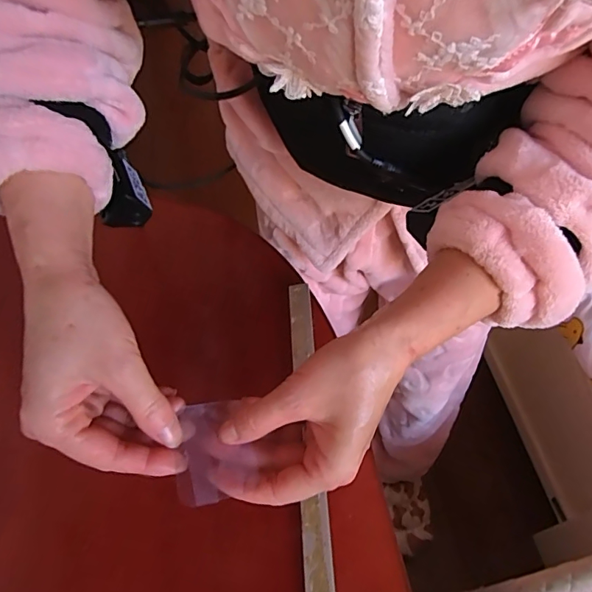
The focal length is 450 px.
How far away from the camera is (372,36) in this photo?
16.4 cm

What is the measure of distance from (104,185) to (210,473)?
188mm

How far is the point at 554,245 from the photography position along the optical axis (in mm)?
224

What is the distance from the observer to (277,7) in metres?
0.18

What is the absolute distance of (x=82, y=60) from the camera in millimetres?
274

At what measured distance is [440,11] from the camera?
158mm

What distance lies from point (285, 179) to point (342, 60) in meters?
0.30

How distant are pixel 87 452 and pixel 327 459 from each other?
0.403 feet

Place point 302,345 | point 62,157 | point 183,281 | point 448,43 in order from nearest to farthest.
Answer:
point 448,43
point 62,157
point 302,345
point 183,281

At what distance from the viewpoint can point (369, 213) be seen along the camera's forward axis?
45.1 centimetres

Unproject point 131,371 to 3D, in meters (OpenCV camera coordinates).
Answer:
(-0.085, 0.040, 0.236)

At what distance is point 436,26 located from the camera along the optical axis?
166 millimetres

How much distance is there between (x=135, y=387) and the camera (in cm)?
23.7

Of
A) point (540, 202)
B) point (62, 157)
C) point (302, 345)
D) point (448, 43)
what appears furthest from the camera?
point (302, 345)

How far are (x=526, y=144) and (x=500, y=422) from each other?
101.6 cm

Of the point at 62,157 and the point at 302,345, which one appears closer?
the point at 62,157

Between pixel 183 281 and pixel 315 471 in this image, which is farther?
pixel 183 281

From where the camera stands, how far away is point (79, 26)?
280mm

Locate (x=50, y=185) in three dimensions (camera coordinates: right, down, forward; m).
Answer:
(-0.137, -0.061, 0.262)

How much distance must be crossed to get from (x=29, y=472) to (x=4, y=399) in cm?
6.8

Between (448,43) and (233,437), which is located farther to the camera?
(233,437)

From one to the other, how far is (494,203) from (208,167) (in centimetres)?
40.5

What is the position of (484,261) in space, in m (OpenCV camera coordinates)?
(0.100, -0.018, 0.238)
